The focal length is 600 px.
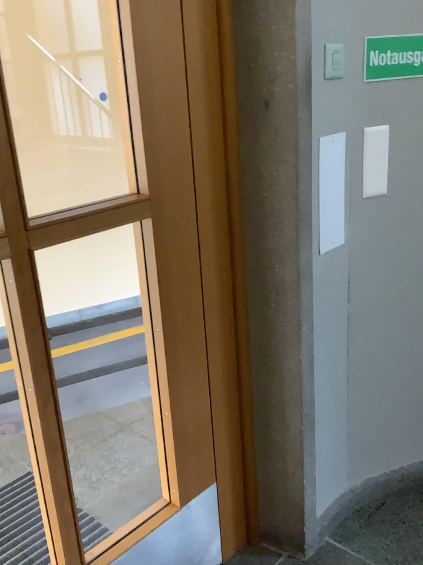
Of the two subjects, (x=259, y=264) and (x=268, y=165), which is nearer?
(x=268, y=165)

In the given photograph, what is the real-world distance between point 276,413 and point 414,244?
710 millimetres

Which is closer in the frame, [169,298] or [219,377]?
[169,298]

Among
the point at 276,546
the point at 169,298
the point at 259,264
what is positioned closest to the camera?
the point at 169,298

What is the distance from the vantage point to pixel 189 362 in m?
1.66

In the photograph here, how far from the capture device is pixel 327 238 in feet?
5.82

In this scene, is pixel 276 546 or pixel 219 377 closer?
pixel 219 377

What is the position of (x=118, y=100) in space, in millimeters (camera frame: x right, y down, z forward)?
(-206, -404, 1327)

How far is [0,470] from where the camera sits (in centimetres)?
247

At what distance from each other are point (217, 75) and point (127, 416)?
173 centimetres

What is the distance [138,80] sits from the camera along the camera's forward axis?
1.34 m

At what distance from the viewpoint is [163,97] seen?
1400 mm

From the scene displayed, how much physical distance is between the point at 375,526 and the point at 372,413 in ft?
1.20

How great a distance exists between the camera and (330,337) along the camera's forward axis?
1.89m

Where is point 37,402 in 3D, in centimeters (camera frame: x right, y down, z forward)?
(-39, 26, 133)

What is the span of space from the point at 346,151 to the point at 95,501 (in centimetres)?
150

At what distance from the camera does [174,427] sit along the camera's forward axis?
166 centimetres

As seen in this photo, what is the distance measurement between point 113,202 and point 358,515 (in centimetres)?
141

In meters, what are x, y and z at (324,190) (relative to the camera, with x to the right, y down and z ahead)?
(0.32, -0.26, 1.72)

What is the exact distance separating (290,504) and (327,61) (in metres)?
1.32

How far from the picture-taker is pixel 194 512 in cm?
180

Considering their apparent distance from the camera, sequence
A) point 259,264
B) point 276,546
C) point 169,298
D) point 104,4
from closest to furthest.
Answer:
point 104,4 → point 169,298 → point 259,264 → point 276,546

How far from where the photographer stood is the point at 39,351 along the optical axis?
4.26 feet
